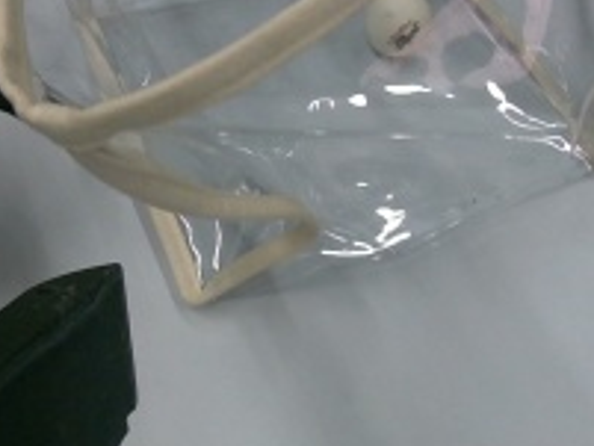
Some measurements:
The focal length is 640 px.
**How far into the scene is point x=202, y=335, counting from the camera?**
29.4 centimetres.

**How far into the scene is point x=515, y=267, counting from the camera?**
31.6 centimetres.

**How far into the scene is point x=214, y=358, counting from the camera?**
28.8 centimetres.

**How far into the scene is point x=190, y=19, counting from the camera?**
40.5 centimetres.

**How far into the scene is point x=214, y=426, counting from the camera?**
27.2 centimetres.

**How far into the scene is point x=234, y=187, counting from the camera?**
33.8 centimetres.

